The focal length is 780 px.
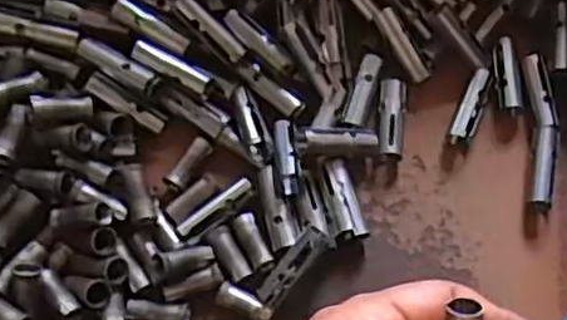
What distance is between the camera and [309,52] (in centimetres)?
34.8

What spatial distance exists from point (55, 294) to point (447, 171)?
0.174 metres

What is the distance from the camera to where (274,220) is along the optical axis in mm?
333

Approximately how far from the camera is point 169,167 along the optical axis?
356 mm

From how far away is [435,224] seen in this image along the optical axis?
341mm

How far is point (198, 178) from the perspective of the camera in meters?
0.346

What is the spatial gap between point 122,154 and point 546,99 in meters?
0.193

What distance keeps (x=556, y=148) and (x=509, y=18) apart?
71 mm

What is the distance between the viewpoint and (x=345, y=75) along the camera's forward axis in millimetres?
358

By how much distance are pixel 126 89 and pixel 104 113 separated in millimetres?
15

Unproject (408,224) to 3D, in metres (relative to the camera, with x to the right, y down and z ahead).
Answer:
(0.056, 0.029, 0.342)

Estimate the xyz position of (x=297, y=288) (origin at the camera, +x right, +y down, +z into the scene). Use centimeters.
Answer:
(0.6, 5.5, 33.2)

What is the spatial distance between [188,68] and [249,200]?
2.52 inches

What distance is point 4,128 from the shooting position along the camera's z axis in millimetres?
337

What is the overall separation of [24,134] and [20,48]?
4.4cm

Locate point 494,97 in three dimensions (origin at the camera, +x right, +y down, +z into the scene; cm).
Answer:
(9.9, -2.9, 35.5)

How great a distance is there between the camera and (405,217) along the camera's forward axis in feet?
1.125

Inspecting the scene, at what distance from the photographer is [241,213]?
341 mm
